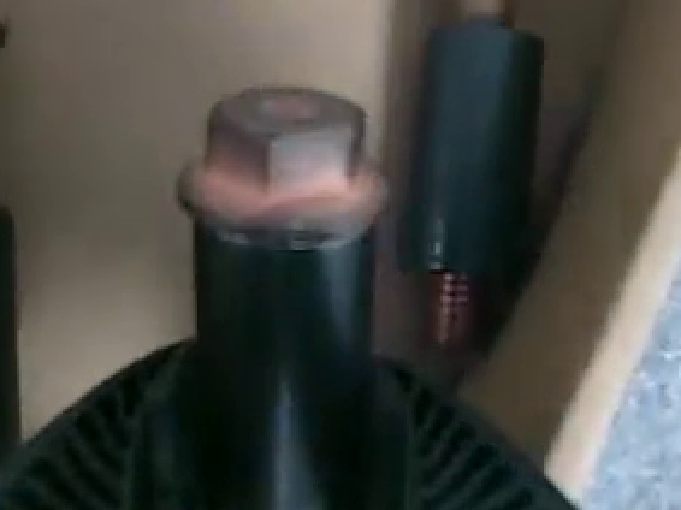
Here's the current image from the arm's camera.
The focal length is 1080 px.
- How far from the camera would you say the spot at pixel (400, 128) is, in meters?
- ~0.161m
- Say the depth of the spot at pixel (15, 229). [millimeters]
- ~156mm
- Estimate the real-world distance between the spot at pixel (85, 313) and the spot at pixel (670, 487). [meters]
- ~0.089m
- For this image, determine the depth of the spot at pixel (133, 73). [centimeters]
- ~15.9cm
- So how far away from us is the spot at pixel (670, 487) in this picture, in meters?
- ~0.163m
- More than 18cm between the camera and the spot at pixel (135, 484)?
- no
